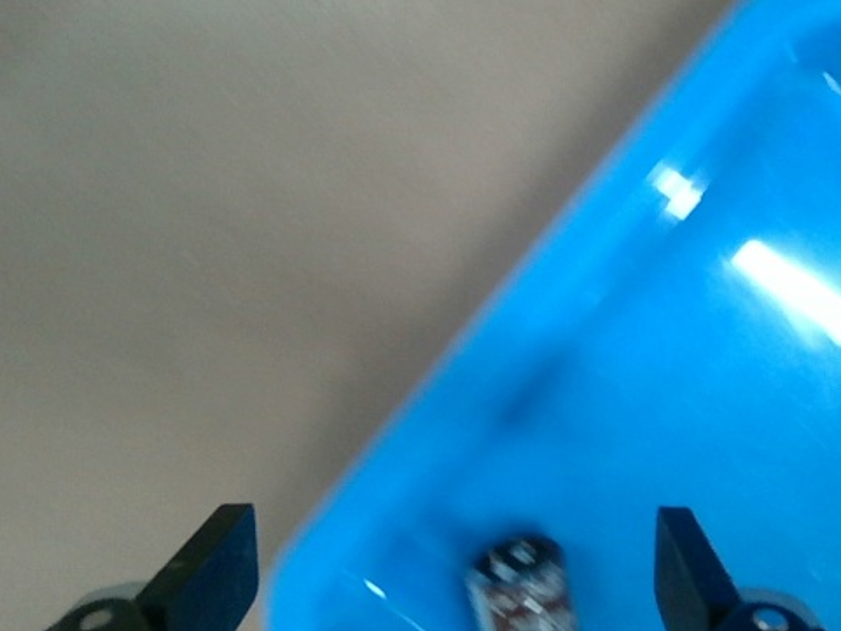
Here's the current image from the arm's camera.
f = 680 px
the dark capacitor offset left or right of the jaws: right by 2 cm
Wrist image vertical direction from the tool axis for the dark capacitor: down
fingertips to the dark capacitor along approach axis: 3 cm
